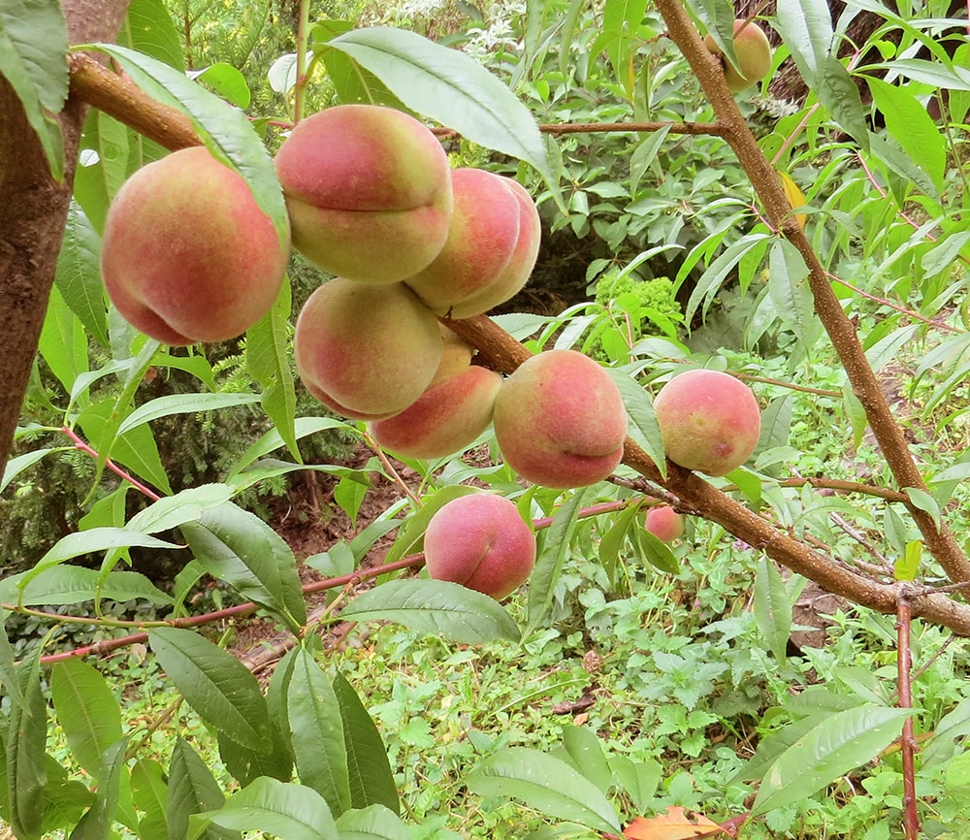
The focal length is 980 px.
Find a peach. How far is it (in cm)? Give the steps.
Pixel: (190, 251)
Opposite edges: (153, 162), (225, 339)
Size in pixels = sqrt((225 - 153)^2 + (339 - 162)^2) = 191 px
True size ≈ 6.4 cm
Distance from the camera = focal length * true size / size in pixels = 980 * 6.4 / 191 = 32.8 cm
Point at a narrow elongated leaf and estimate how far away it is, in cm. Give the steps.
Pixel: (448, 89)
Opposite edges: (351, 31), (551, 173)
Size in pixels = sqrt((551 - 351)^2 + (173 - 31)^2) = 245 px
True size ≈ 8.2 cm
Distance from the camera = focal length * true size / size in pixels = 980 * 8.2 / 245 = 32.8 cm
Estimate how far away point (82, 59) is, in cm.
32.6
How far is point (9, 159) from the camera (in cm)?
31.6
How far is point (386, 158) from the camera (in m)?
0.342
